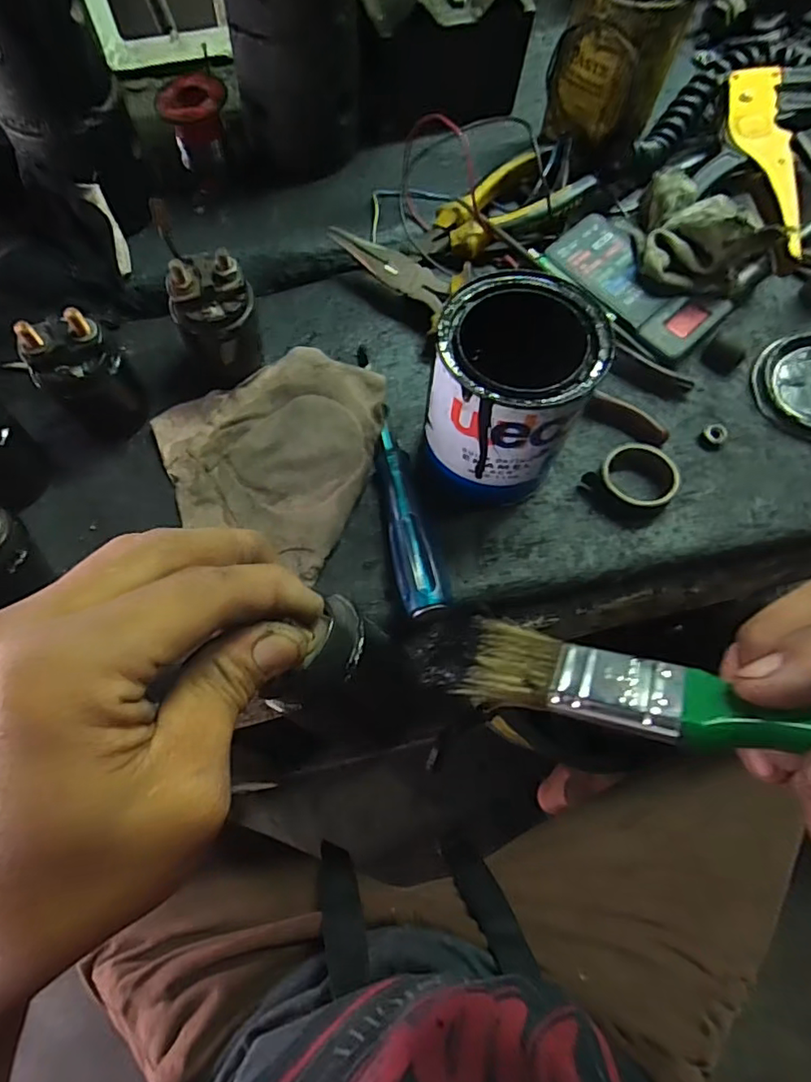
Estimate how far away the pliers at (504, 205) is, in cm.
40.3
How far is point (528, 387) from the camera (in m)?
0.273
